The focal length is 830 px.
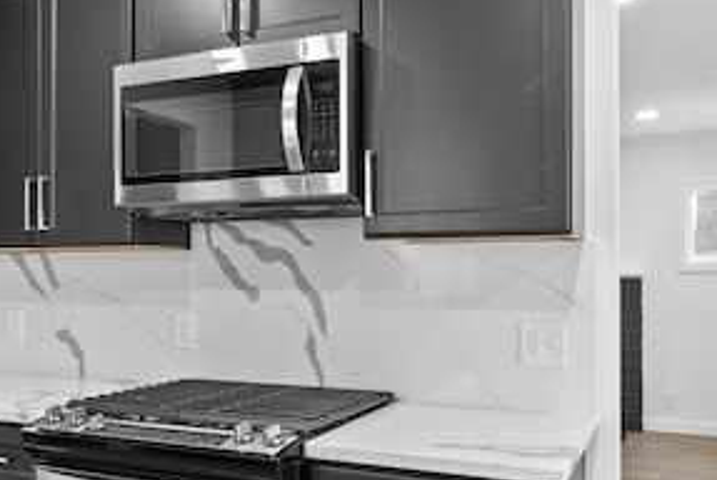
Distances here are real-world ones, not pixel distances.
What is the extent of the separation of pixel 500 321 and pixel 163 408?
0.99m

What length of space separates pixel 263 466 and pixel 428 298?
84cm

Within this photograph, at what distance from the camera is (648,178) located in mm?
6939

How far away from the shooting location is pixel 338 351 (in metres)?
2.60

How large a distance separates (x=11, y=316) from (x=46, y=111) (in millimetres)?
942

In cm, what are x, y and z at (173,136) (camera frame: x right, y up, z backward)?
(-54, 30, -241)

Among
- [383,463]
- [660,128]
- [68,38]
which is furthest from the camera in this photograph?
[660,128]

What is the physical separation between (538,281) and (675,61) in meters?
2.71

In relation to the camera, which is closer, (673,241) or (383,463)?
(383,463)

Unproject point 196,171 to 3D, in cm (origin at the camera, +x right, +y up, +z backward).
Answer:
(-46, 19, -236)

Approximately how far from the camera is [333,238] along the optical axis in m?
2.62

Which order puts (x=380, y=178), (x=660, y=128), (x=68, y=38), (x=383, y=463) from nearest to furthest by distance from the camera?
1. (x=383, y=463)
2. (x=380, y=178)
3. (x=68, y=38)
4. (x=660, y=128)

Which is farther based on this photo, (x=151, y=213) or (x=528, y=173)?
(x=151, y=213)

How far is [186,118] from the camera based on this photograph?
239 cm

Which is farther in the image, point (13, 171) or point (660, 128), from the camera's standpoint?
point (660, 128)

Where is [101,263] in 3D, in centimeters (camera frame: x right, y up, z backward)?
(-96, -9, -306)

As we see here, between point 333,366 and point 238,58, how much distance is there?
38.8 inches

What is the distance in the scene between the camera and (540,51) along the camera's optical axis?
205cm

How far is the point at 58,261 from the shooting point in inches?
124

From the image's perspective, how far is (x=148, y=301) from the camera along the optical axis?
9.69ft

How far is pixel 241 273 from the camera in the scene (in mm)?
2763

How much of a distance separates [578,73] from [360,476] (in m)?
1.20

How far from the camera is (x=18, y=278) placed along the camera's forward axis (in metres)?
3.23
